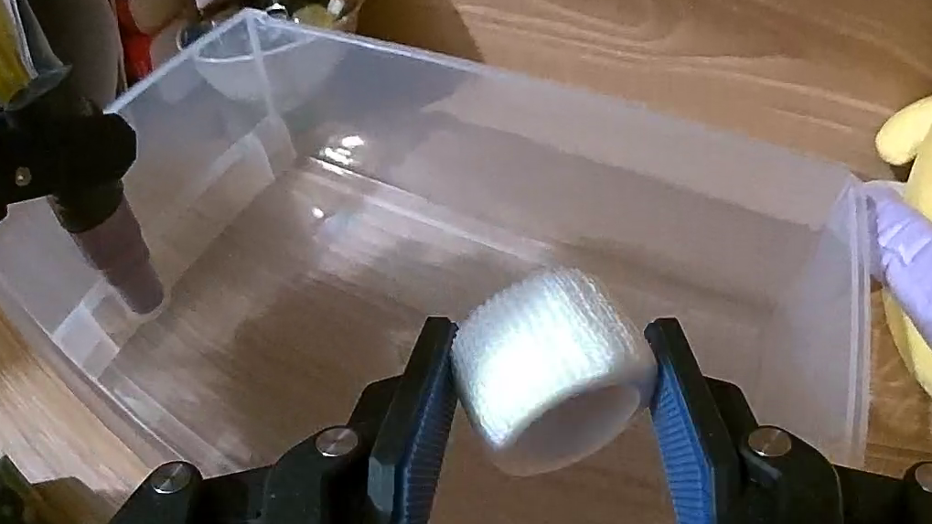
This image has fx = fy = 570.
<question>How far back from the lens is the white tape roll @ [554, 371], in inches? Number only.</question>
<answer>3.6</answer>
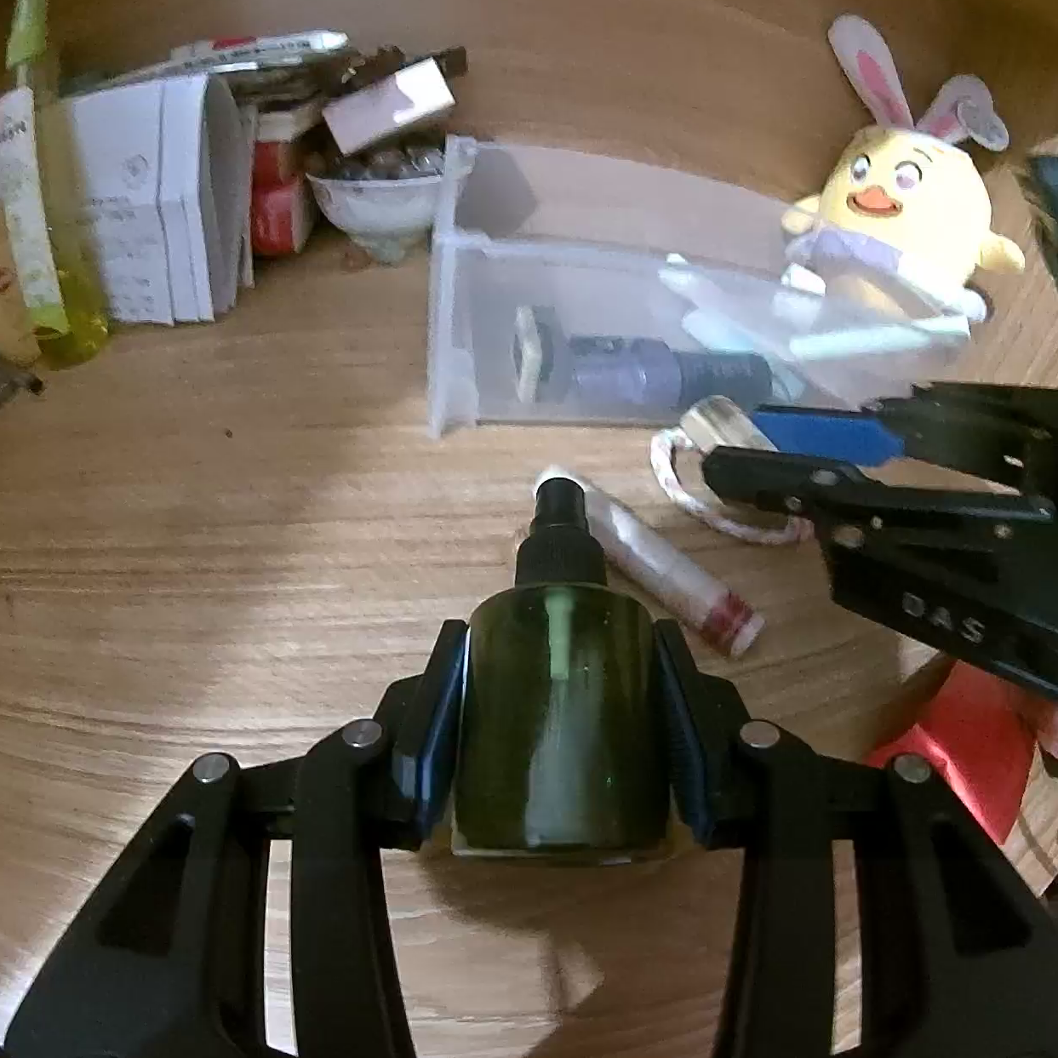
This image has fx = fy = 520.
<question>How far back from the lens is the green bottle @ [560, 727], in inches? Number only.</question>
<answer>3.3</answer>
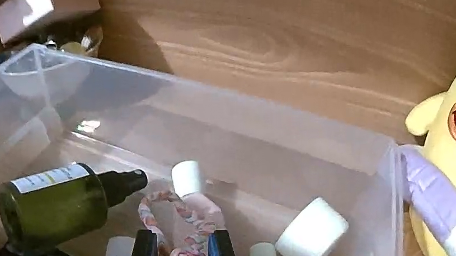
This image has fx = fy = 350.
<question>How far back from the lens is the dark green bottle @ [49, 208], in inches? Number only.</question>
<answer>6.5</answer>
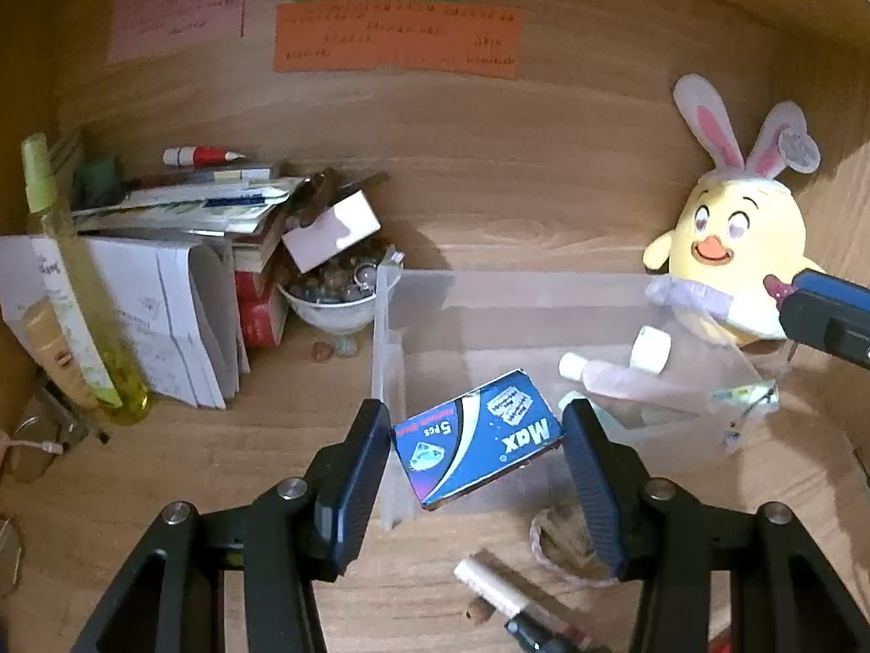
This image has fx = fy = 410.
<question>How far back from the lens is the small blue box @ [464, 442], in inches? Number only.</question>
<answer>4.5</answer>
